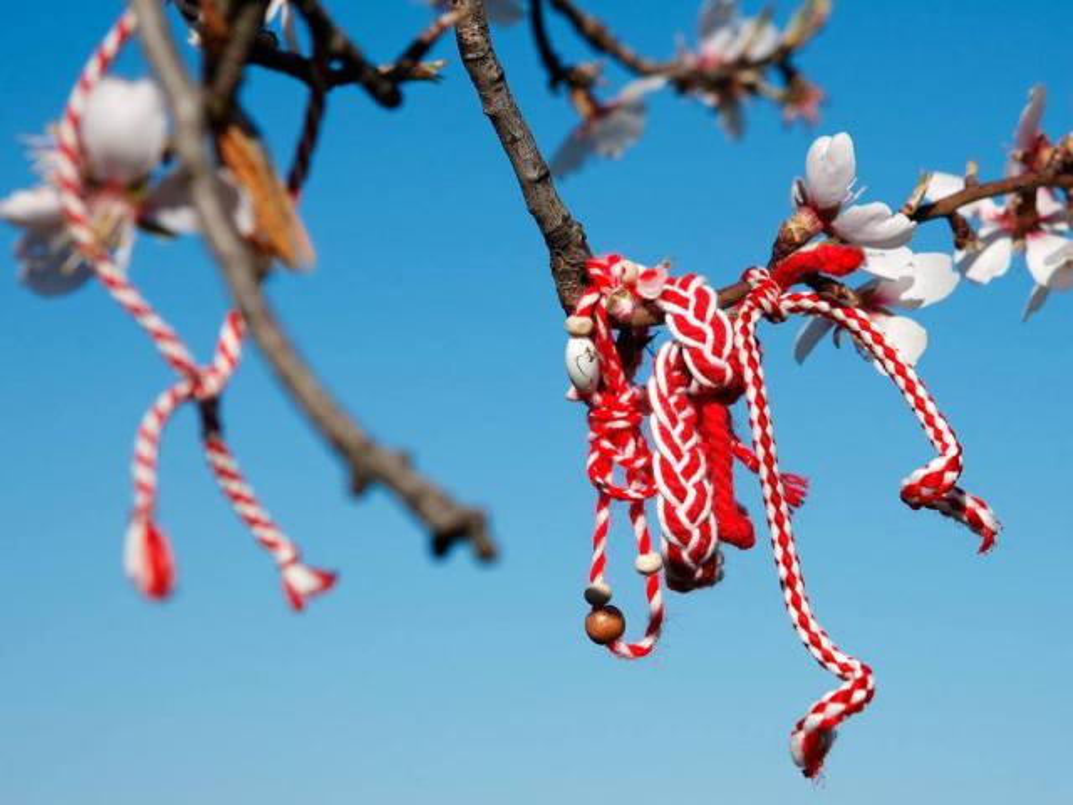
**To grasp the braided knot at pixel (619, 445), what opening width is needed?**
about 12 mm

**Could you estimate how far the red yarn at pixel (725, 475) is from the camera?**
about 457 mm

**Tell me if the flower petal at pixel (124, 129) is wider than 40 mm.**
no

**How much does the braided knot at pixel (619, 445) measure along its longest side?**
about 21 mm

